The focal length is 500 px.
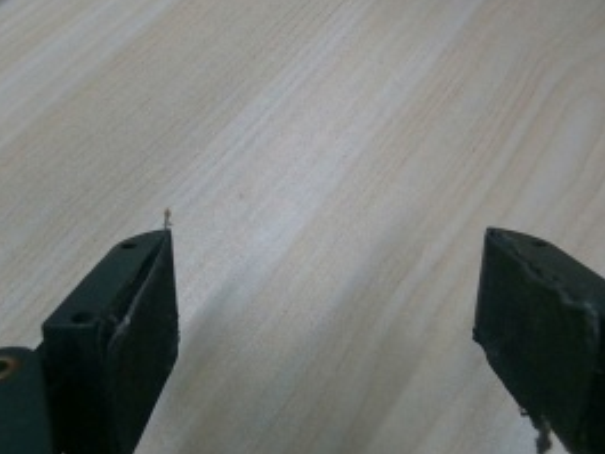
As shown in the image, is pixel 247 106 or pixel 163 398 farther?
pixel 247 106

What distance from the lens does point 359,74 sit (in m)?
0.153

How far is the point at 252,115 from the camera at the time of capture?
145mm

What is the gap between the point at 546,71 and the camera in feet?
0.523

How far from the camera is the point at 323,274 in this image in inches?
5.01

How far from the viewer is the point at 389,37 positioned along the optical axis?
160 millimetres

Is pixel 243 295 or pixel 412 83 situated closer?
pixel 243 295

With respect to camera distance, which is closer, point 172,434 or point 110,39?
point 172,434

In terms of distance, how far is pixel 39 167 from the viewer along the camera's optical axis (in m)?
0.133

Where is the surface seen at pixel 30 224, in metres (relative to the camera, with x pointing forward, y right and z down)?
(0.126, -0.071, -0.001)

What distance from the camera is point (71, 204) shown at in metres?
0.130

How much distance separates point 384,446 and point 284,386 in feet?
0.086

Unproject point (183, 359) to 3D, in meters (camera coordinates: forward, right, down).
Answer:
(0.116, -0.028, 0.031)

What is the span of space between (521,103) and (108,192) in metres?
0.125

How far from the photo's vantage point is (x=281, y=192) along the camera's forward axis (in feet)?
0.445

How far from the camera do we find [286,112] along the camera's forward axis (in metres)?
0.146

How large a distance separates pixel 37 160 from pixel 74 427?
92 mm

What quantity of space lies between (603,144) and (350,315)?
0.095m

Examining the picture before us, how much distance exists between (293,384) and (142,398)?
0.048m

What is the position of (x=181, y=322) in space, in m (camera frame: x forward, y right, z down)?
(0.120, -0.030, 0.023)

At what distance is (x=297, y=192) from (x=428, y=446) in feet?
0.230

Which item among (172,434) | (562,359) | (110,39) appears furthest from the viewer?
(110,39)

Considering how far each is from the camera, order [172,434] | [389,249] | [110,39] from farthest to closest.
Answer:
1. [110,39]
2. [389,249]
3. [172,434]
